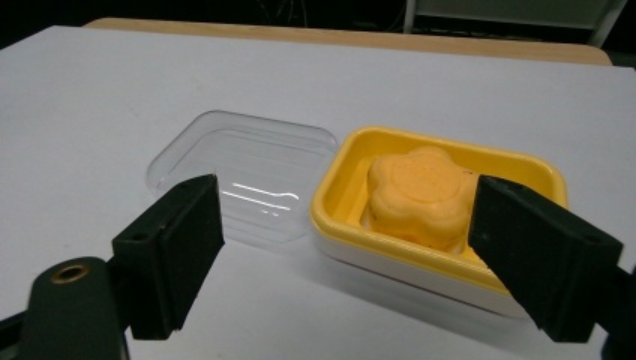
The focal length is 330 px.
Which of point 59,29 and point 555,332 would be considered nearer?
point 555,332

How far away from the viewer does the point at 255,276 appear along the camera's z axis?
19.4 cm

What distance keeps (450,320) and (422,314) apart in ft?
0.05

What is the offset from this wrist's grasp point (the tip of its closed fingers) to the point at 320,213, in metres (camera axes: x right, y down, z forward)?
(-0.007, 0.010, 0.065)

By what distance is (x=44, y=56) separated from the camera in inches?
17.32

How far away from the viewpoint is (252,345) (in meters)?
0.17

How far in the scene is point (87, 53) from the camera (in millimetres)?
437

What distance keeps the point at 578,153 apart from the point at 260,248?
0.24 metres

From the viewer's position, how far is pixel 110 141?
29.8cm

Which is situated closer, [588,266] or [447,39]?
[588,266]

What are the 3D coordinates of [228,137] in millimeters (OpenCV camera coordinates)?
(-78, -39, 289)

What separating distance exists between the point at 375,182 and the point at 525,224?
0.11 m

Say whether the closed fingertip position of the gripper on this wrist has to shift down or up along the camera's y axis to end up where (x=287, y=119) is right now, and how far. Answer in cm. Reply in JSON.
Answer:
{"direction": "up", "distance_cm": 6.5}

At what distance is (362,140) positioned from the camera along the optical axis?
223mm

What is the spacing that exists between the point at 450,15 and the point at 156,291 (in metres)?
1.45

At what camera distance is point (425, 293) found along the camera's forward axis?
17.9 centimetres

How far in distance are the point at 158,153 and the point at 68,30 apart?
15.56 inches

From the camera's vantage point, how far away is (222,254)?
8.13 inches

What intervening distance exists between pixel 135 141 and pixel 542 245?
314 mm

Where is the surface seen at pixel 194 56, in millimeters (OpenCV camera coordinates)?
(-153, -156, 406)

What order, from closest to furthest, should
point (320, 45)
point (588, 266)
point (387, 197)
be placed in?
1. point (588, 266)
2. point (387, 197)
3. point (320, 45)

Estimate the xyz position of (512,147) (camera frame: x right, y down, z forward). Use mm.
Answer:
(153, -26, 253)

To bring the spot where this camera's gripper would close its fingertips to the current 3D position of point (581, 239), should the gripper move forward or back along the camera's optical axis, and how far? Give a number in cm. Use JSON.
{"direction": "back", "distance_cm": 4.7}

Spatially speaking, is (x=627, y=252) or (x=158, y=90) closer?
(x=627, y=252)

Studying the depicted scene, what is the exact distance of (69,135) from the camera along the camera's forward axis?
309 millimetres

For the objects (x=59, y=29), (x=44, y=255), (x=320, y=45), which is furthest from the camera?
(x=59, y=29)

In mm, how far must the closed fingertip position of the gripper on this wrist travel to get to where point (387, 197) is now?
63
